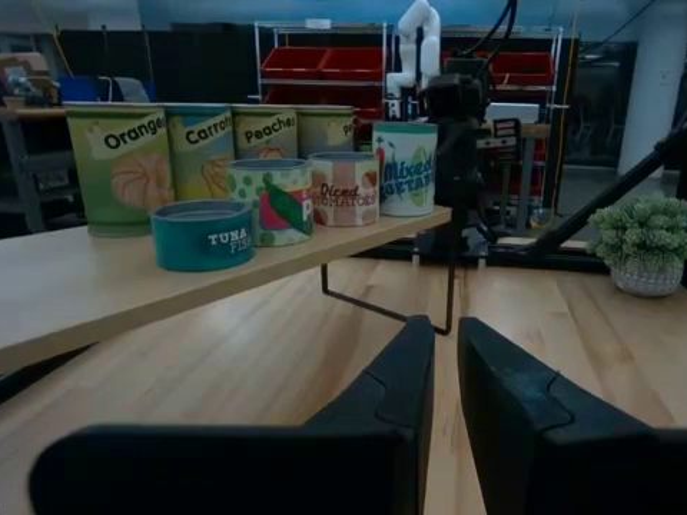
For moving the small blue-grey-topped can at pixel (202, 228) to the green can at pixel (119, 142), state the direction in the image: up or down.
up
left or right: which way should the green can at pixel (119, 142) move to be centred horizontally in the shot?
right
